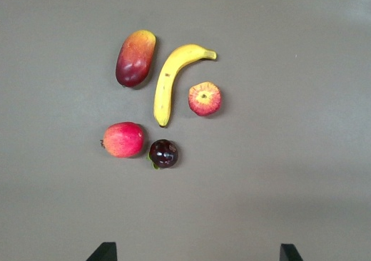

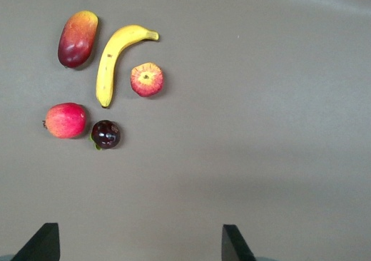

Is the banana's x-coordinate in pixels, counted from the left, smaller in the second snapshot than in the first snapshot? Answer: Yes
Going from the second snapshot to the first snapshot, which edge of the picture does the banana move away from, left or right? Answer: Left
